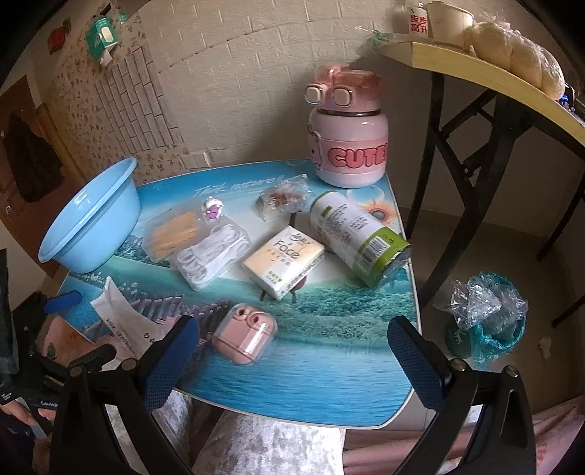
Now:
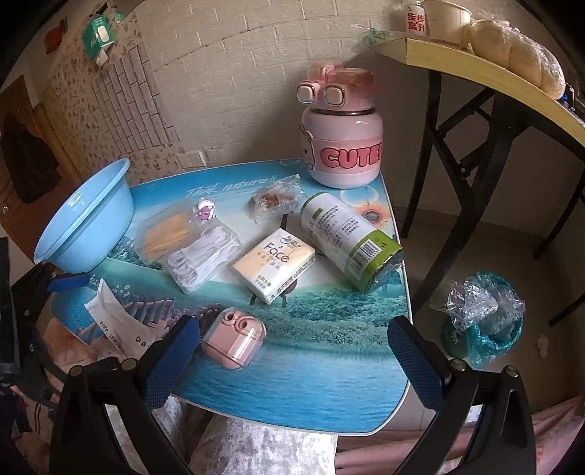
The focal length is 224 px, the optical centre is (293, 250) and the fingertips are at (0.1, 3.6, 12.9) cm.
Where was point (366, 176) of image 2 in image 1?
[372, 176]
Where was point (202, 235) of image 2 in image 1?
[211, 233]
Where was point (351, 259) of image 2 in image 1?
[360, 255]
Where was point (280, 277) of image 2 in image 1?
[291, 273]
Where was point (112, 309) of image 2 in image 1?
[119, 306]
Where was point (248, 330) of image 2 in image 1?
[260, 325]
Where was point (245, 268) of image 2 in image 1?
[256, 265]
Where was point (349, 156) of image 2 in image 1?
[356, 156]
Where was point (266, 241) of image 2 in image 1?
[275, 238]
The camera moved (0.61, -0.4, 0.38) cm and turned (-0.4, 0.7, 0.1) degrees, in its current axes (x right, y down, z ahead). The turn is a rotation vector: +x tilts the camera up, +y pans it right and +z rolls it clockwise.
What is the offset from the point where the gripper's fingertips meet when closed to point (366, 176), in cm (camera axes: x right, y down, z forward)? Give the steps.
Same point in image 1: (372, 176)
Lens distortion: small
Corrected for the turn = (372, 176) rotated by (0.4, -0.7, -0.1) degrees = (369, 174)
Disparity in x = 369 - 366 = 3 px, too small to triangulate
Depth: about 25.6 cm
Right of the camera: about 9.0 cm
Down from the camera: about -9.2 cm
From the fingertips = (right, down, depth) - fingertips = (9.0, -9.2, 25.6) - (0.1, 3.6, 12.9) = (8.9, -12.8, 12.7) cm
Is that point where the fingertips would close? no
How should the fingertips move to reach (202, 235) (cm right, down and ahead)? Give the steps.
Same point in image 1: (211, 233)
Lens distortion: small
Corrected for the turn = (211, 233) rotated by (0.4, -0.7, -0.1) degrees = (208, 231)
Disparity in x = 208 - 202 = 6 px, too small to triangulate
Depth: about 22.7 cm
Right of the camera: about -9.8 cm
Down from the camera: about -1.6 cm
From the fingertips = (right, down, depth) - fingertips = (-9.8, -1.6, 22.7) - (0.1, 3.6, 12.9) = (-9.9, -5.2, 9.8) cm
Is that point where the fingertips would close? no
